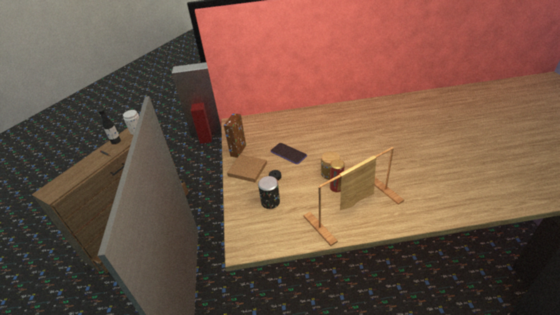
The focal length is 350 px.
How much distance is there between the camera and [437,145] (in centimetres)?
153.7

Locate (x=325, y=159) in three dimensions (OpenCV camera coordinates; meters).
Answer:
(0.179, 0.006, 1.384)

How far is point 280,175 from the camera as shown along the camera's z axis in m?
1.440

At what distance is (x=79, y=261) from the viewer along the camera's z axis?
2278 mm

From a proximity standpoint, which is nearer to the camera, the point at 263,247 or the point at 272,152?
the point at 263,247

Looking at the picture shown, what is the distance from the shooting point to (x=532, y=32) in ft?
5.786

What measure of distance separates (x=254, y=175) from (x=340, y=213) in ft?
1.284

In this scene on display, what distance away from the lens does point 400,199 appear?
1304 millimetres

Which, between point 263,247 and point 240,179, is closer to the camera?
point 263,247

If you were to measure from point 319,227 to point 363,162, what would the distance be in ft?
0.898

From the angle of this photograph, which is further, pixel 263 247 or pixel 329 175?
pixel 329 175

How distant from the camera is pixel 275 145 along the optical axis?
1609 mm

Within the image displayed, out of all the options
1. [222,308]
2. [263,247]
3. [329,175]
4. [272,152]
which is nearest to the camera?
[263,247]

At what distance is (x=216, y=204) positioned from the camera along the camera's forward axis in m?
2.566

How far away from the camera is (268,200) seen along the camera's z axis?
4.257 feet

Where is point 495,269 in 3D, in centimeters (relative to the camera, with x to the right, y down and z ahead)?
(124.5, 64.3, 202.1)

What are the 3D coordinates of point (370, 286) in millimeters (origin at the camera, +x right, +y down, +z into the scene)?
(518, 736, 1998)

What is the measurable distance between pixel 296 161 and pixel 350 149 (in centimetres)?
25.6

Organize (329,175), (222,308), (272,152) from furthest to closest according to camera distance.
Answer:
(222,308)
(272,152)
(329,175)

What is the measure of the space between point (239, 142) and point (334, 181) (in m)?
0.477

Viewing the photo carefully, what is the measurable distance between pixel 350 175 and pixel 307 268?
1141 mm

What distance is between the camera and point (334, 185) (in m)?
1.346

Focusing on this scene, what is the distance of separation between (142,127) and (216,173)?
4.311 ft
